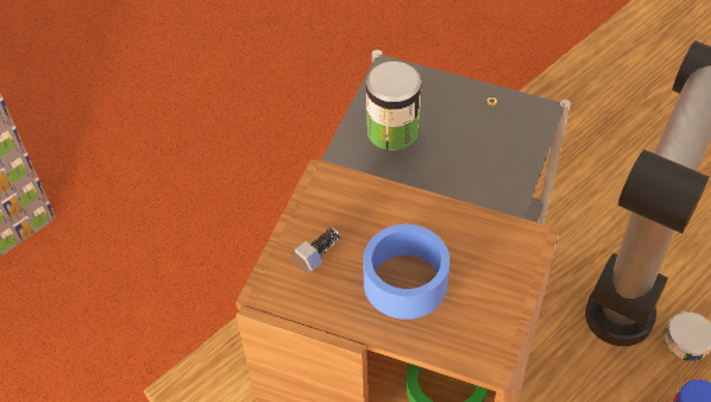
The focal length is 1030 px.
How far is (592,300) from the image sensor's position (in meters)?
1.768

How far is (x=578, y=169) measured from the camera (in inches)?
80.47

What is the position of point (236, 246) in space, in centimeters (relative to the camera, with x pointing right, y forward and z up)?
(-31.8, 274.8, -12.2)

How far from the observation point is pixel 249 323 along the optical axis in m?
1.141

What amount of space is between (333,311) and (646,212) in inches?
22.62

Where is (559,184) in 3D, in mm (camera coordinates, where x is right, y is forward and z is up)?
(403, 2022, 32)

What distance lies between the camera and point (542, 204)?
1682 mm

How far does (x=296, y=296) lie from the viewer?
1149mm

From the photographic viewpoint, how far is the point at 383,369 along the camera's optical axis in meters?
1.319

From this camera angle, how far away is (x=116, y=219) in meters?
2.810

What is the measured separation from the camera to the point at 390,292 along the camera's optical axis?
1.093m

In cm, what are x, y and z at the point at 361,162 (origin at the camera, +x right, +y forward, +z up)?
(0.8, 143.9, 5.4)

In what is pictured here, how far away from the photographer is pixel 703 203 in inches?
78.24
